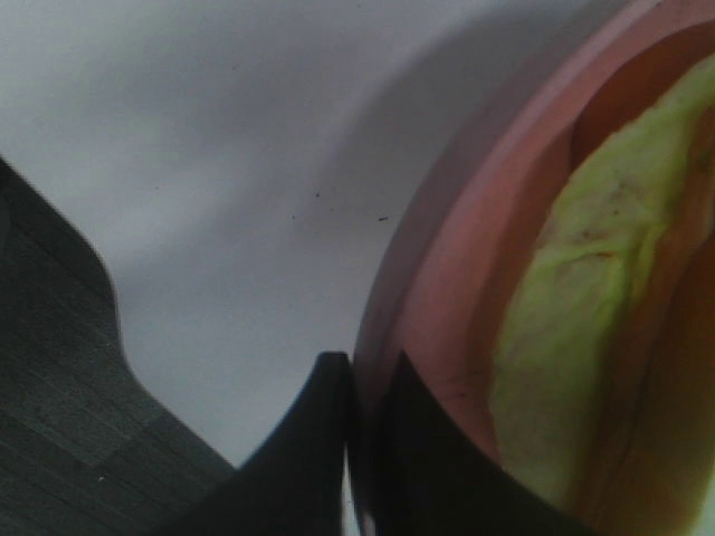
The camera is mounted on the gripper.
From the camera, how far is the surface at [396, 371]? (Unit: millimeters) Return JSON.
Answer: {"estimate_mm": 104}
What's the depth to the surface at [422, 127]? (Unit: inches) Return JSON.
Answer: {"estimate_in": 8.5}
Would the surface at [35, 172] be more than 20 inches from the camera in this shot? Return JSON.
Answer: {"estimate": false}
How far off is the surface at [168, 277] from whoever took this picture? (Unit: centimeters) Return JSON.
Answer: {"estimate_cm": 20.0}
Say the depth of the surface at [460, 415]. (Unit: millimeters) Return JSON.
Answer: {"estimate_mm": 134}
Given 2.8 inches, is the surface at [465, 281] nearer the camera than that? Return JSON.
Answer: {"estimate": false}
